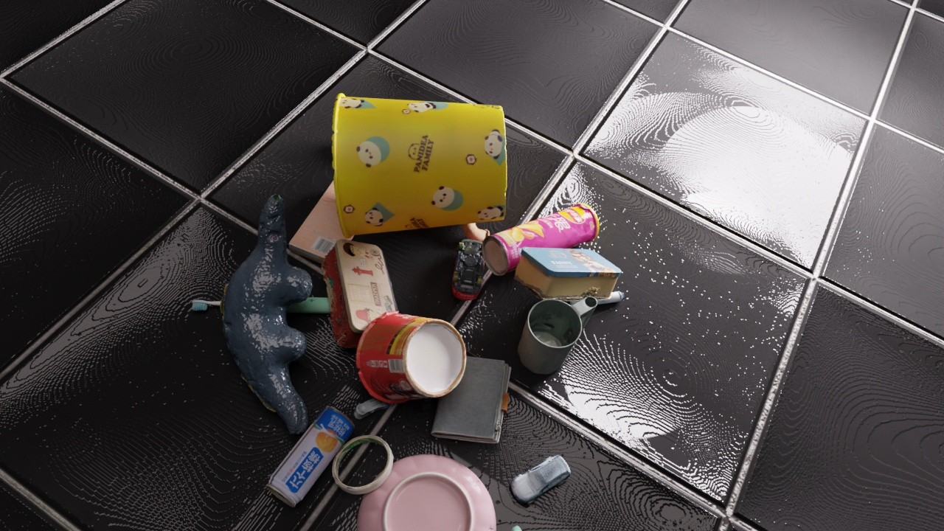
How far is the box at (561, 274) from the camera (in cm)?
110.0
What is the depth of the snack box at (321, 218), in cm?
117.7
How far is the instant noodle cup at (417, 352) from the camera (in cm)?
97.9
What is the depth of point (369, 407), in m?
1.000
